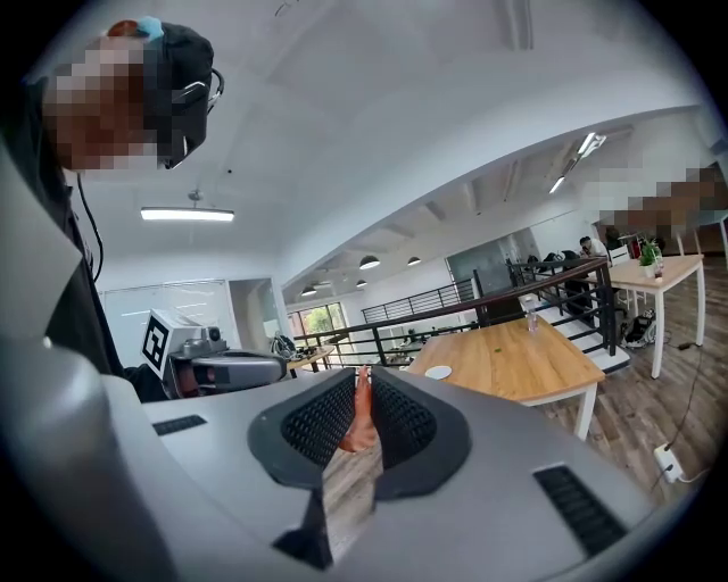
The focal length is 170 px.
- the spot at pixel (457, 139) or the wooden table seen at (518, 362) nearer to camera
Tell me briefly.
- The wooden table seen at (518, 362) is nearer.
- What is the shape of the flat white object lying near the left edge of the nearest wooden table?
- Round, like a disc
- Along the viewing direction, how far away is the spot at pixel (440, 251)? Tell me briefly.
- 6.32 m.
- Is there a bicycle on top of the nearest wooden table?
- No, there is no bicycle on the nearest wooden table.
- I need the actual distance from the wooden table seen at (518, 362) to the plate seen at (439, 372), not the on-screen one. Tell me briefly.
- Just about 0.43 m.
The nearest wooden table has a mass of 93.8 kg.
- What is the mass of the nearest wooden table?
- The mass of the nearest wooden table is 93.8 kg.
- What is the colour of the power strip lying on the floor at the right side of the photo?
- White
